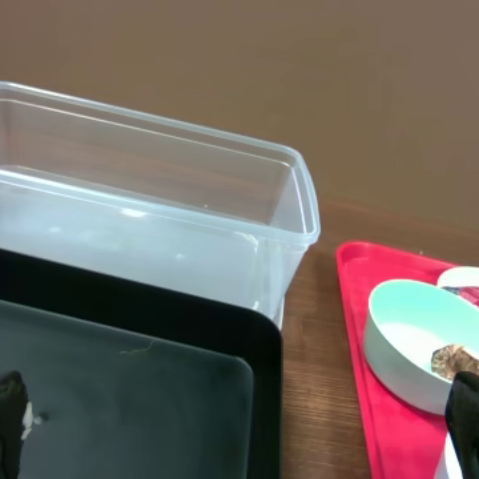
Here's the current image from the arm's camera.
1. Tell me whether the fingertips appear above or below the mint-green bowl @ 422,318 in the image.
Below.
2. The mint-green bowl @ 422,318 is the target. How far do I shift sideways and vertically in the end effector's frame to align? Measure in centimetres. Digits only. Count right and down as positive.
16.1, 15.8
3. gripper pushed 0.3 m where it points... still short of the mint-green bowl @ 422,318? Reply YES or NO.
NO.
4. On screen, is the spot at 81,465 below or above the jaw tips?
Below.
